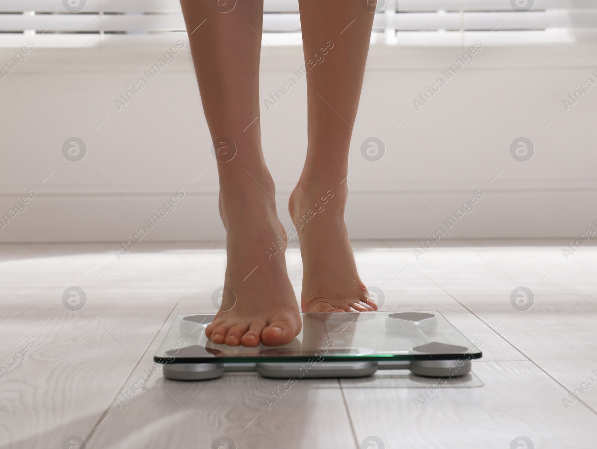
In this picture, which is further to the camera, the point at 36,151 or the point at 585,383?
the point at 36,151

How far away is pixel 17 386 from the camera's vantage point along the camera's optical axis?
554 mm

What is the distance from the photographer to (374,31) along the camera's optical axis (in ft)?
7.56

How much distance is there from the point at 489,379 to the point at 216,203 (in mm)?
1748

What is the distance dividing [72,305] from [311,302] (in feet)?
1.49

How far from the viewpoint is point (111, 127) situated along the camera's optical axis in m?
2.21

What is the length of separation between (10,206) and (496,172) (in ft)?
6.57

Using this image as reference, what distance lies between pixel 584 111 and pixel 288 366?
83.7 inches

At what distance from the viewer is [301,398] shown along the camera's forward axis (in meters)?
0.52

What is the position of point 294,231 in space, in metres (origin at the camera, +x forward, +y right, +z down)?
(2.14, -0.02, 0.03)

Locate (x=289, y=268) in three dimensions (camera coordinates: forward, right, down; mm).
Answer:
(1465, -24, 120)

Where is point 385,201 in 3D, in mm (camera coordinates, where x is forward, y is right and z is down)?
(2236, 363, -96)

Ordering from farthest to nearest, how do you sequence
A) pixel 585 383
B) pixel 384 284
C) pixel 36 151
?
1. pixel 36 151
2. pixel 384 284
3. pixel 585 383

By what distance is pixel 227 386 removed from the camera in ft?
1.81

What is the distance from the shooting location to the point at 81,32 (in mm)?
2289

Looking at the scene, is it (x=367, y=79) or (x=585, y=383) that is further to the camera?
(x=367, y=79)

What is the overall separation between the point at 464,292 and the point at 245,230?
576 millimetres

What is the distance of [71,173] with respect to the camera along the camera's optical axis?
2188 millimetres

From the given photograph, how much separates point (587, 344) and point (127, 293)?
834 mm

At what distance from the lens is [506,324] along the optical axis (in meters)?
0.82

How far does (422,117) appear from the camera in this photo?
2.25 m

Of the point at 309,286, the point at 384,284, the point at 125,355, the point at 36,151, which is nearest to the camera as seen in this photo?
the point at 125,355
